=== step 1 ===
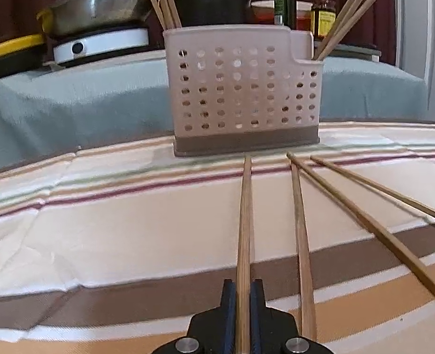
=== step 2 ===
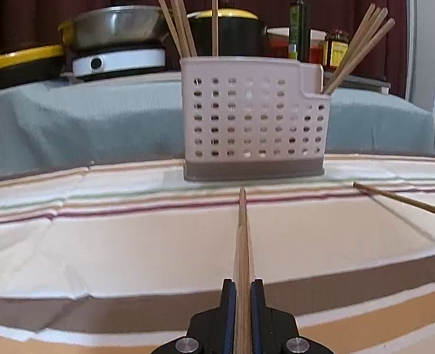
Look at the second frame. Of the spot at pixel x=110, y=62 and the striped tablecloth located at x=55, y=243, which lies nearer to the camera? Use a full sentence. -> Of the spot at pixel x=110, y=62 and the striped tablecloth located at x=55, y=243, the lower depth value goes to the striped tablecloth located at x=55, y=243.
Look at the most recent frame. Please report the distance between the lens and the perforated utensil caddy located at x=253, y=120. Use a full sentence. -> Along the camera's viewing axis, the perforated utensil caddy located at x=253, y=120 is 33.4 cm out.
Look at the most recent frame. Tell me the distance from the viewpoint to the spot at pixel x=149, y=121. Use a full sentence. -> The spot at pixel x=149, y=121 lies at roughly 55.7 cm from the camera.
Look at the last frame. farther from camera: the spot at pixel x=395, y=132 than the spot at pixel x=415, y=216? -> Yes.
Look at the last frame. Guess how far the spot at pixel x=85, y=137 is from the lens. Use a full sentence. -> The range from the camera to the spot at pixel x=85, y=137 is 54.5 cm.
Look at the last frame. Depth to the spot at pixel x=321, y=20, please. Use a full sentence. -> The spot at pixel x=321, y=20 has a depth from the camera of 100.1 cm.
